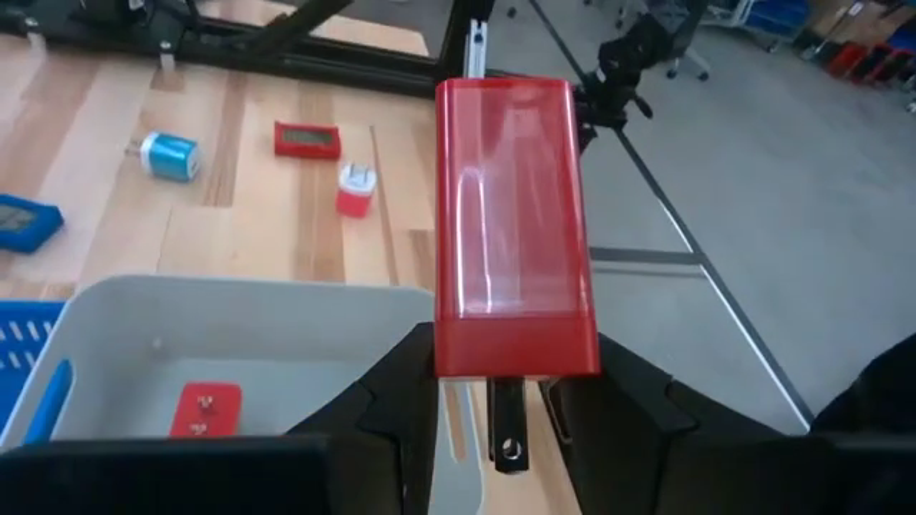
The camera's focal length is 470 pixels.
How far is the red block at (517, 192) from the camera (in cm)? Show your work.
Real size ≈ 5.6 cm
Edges: (517, 79), (517, 375)
Size in pixels = 375 - 79 = 296 px
Distance = focal length · real size / size in pixels = 470 · 5.6 / 296 = 8.9 cm
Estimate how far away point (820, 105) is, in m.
4.093
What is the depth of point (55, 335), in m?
0.209
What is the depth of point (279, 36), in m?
0.512
